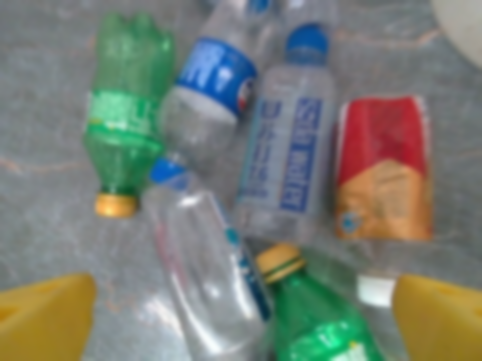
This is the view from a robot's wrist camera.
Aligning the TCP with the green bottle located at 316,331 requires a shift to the right.
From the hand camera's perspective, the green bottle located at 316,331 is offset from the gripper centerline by 8.1 centimeters down.
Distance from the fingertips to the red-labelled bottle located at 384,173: 12.5 centimeters.
